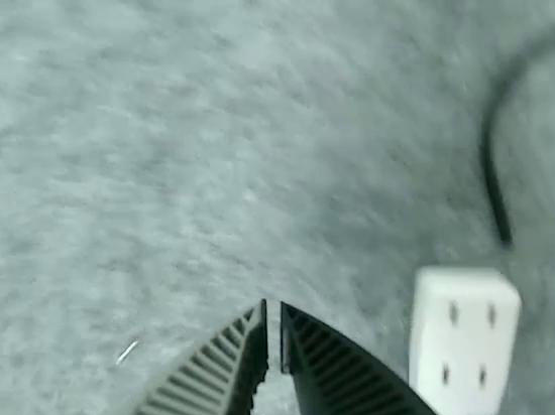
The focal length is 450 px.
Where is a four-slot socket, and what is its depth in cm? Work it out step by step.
Position in the image: (465, 337)
Edges: (410, 341), (512, 351)
Size in the image = √((512 − 410)² + (351 − 341)²) = 102 px
True size ≈ 3.4 cm
Distance from the camera = focal length × true size / size in the image = 450 × 3.4 / 102 = 15.0 cm
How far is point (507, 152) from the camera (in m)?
0.17
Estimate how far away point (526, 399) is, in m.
0.17
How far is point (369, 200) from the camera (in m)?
0.17
